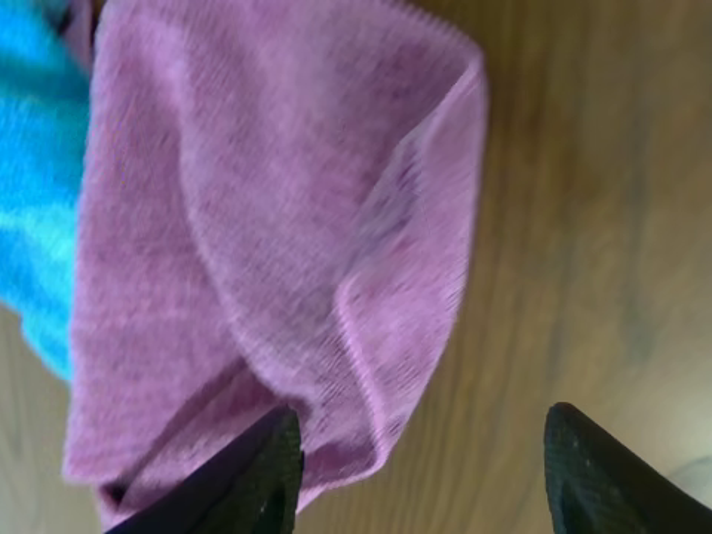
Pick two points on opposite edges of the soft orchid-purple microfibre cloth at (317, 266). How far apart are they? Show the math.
Real span ≈ 13.3 cm
Edge pixels: (78, 252), (464, 275)
Apparent span = √((464 − 78)² + (275 − 252)²) = 387 px
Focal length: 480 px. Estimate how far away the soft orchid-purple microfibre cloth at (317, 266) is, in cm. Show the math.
Distance = focal length × real span / apparent span = 480 × 13.3 / 387 = 16.5 cm
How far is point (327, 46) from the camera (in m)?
0.15
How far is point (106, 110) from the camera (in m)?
0.16
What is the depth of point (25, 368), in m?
0.37
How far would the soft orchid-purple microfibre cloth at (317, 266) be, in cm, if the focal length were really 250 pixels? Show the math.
Distance = focal length × real span / apparent span = 250 × 13.3 / 387 = 8.6 cm
